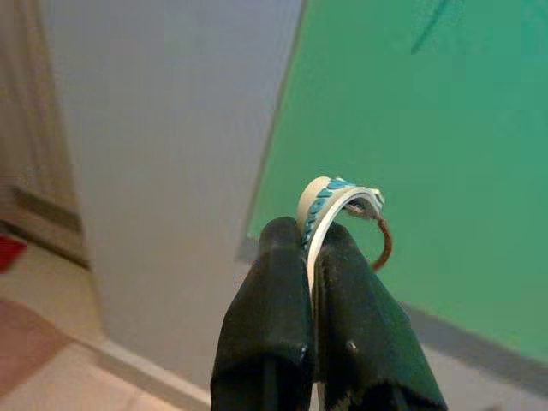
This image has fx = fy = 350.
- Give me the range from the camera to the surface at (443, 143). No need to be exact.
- About 281mm from the camera.
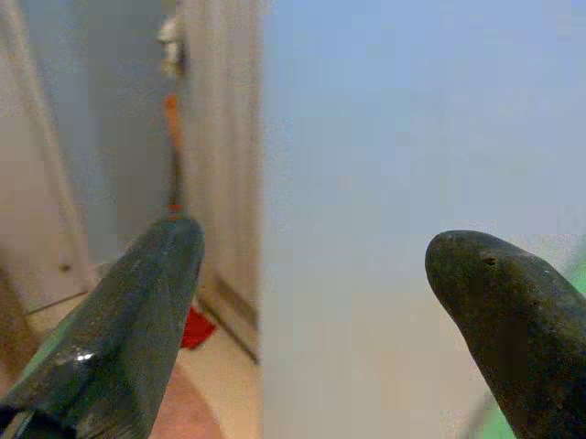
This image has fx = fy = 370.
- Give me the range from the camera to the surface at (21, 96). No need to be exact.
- About 868mm from the camera.
